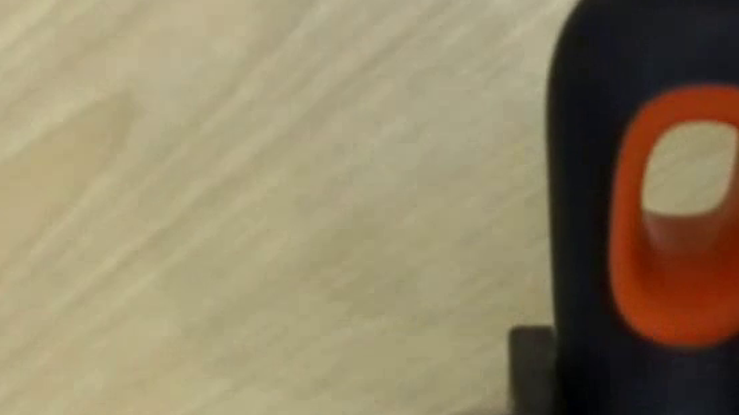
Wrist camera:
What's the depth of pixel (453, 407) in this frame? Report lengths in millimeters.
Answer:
Pixel (453, 407) sits about 360 millimeters away.
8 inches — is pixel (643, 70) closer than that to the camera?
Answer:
Yes
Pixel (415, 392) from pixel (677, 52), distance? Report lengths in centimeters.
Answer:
Close to 26.9 centimeters.
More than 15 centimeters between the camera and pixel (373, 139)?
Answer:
Yes
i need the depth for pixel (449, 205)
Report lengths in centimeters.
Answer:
Maybe 32.5 centimeters.
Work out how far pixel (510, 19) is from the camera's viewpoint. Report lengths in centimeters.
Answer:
The depth is 29.4 centimeters.
